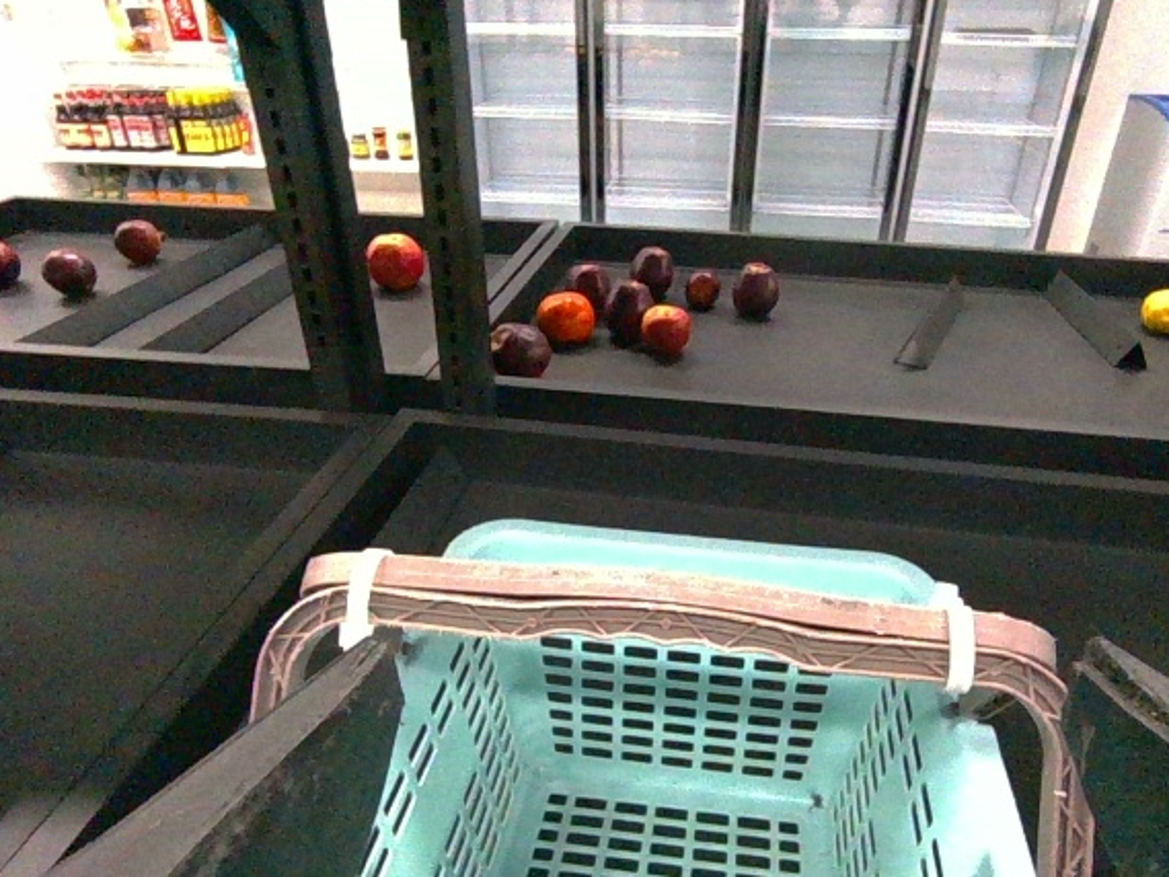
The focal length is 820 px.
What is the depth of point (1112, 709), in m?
0.093
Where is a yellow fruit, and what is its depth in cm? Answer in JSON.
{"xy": [1167, 307], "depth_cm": 131.4}
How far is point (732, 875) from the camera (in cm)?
51.7
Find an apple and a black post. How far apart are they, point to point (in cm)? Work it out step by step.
Apple: pixel (664, 327), depth ≈ 119.9 cm
Black post: pixel (432, 19), depth ≈ 68.5 cm
Offset in the image plane ≈ 25.8 cm
Depth offset = 119.9 − 68.5 = 51.4 cm
Distance = √(offset in the image plane² + depth offset²) = √(25.8² + 51.4²) = 57.5 cm
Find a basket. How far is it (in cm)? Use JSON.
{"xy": [660, 769], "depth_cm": 57.3}
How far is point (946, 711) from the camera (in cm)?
39.0
